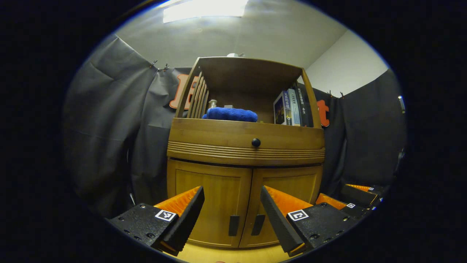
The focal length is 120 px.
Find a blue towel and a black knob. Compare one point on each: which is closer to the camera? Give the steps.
Blue towel: at (230, 114), depth ≈ 37.9 cm
Black knob: at (256, 142), depth ≈ 30.9 cm
Comparison: 30.9 < 37.9
Answer: black knob
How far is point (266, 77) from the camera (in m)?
0.595
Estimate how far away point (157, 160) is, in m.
0.572
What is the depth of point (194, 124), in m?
0.335
